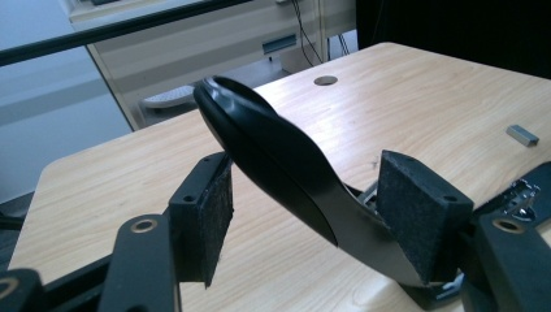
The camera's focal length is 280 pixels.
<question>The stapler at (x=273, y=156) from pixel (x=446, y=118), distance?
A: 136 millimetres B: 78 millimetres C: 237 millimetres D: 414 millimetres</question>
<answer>D</answer>
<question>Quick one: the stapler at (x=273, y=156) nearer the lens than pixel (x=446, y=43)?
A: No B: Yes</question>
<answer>B</answer>
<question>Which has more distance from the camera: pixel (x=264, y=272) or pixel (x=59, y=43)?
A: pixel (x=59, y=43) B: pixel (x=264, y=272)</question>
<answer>A</answer>
